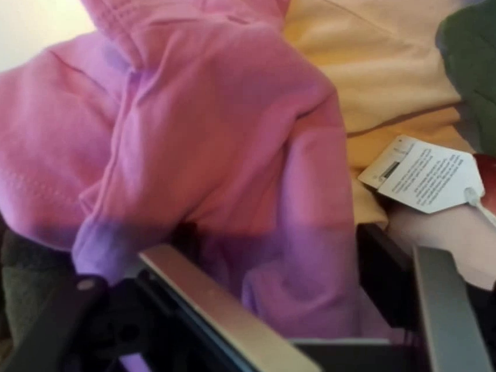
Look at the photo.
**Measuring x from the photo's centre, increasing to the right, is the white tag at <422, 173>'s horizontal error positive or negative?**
positive

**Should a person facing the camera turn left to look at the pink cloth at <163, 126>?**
no

